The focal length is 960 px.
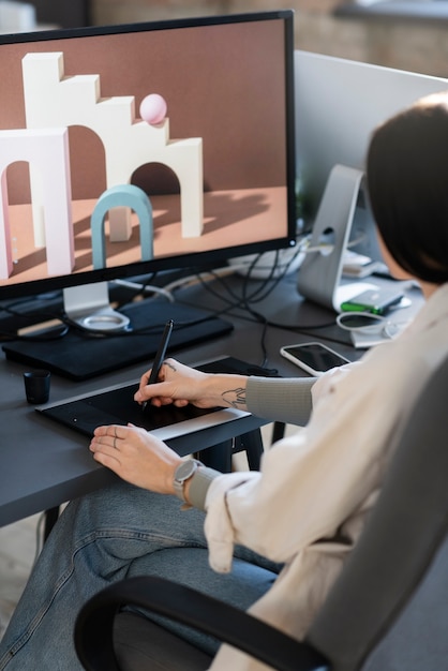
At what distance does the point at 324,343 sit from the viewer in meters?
1.77

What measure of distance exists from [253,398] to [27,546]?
3.80 ft

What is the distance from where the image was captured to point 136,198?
1.68 metres

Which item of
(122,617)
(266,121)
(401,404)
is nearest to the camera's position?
(401,404)

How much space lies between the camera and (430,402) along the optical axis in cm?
91

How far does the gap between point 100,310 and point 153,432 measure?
0.51 meters

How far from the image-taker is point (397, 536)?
92 cm

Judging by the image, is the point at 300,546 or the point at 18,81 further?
the point at 18,81

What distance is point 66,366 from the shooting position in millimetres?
1611

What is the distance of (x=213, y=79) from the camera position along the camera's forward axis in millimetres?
1743

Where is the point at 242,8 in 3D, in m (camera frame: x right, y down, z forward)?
(0.10, -1.67, 4.91)

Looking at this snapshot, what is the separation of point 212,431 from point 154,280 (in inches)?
27.2

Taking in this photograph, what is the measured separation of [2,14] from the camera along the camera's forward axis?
14.6 ft

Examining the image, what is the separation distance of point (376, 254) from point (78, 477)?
96 cm

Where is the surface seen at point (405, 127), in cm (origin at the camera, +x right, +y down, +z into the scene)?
(19, -21, 98)

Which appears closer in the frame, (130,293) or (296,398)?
(296,398)

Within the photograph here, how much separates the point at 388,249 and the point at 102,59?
0.80 meters

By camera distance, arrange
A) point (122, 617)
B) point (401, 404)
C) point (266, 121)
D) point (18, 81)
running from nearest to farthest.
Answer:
point (401, 404) → point (122, 617) → point (18, 81) → point (266, 121)

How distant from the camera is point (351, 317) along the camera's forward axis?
187 cm

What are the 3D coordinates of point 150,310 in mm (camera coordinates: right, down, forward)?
(-144, -49, 1890)

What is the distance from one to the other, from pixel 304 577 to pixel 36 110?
90 cm

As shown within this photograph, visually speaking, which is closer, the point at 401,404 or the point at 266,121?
the point at 401,404

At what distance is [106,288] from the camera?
1.87 m
